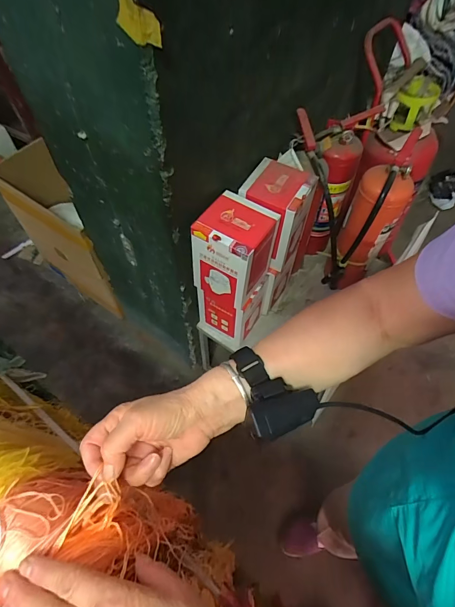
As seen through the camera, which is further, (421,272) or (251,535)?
(251,535)

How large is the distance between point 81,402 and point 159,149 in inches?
43.83

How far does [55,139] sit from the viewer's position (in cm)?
81.3

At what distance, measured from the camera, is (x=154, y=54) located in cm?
48.8

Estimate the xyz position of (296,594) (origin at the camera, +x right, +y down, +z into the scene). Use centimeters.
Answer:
(22.2, 94.1, 112.5)

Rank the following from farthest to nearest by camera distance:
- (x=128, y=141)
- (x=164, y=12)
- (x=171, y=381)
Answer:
(x=171, y=381), (x=128, y=141), (x=164, y=12)

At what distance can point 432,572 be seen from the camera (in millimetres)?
341

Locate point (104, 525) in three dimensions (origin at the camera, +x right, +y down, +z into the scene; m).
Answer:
(-0.110, 0.198, 0.311)

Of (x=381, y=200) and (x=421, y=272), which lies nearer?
(x=421, y=272)

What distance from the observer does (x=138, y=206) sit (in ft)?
2.589

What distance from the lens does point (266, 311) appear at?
118.1 cm

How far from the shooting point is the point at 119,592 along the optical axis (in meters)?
0.239

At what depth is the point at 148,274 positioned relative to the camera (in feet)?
3.370

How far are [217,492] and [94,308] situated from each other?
984mm

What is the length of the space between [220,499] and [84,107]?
47.74 inches

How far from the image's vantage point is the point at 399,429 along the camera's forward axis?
4.324ft

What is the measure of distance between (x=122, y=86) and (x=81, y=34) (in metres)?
0.083

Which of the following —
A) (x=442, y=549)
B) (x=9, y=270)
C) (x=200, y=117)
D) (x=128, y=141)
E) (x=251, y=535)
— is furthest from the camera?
(x=9, y=270)

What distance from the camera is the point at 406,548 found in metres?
0.386

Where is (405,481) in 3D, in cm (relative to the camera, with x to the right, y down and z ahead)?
(21.0, 21.0, 41.0)

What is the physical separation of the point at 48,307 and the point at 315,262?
126.4cm

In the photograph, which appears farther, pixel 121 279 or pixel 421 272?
pixel 121 279

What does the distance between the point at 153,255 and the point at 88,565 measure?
725 millimetres
